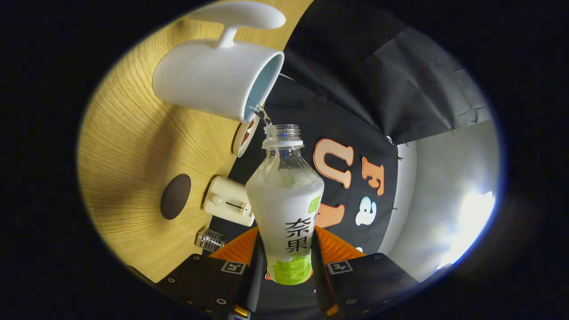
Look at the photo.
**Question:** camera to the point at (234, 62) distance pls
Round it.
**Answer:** Relative to the camera, the point at (234, 62) sits at a depth of 6 cm.

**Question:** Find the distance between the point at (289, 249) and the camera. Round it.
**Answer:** From where the picture was taken, the point at (289, 249) is about 10 cm away.

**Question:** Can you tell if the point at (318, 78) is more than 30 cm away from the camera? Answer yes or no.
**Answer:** yes

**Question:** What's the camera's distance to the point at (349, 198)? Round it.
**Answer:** From the viewpoint of this photo, the point at (349, 198) is 72 cm away.

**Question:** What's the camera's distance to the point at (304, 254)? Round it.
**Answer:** The picture puts the point at (304, 254) at a depth of 11 cm.

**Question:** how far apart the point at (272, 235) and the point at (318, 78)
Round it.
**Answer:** A string stretched from the point at (272, 235) to the point at (318, 78) would measure 90 cm.

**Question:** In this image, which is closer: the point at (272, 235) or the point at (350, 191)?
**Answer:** Between the point at (272, 235) and the point at (350, 191), the one closer to the camera is the point at (272, 235).

